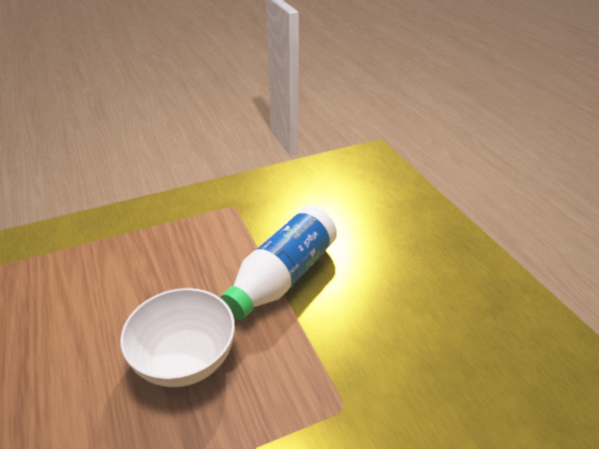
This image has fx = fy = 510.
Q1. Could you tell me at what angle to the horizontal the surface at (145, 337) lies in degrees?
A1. 55°.

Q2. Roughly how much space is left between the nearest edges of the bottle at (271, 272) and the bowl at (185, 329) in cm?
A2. 0.7 centimeters.

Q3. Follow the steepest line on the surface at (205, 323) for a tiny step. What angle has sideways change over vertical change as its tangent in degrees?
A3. 40°.

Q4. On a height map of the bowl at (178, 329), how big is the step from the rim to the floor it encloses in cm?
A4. 3.6 centimeters.

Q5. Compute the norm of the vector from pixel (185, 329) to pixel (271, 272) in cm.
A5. 9.7 centimeters.

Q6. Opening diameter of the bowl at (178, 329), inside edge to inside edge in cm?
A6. 9.1 centimeters.

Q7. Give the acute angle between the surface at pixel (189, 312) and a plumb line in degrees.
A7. 33°.

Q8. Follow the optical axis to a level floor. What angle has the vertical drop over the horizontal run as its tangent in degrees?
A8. 40°.

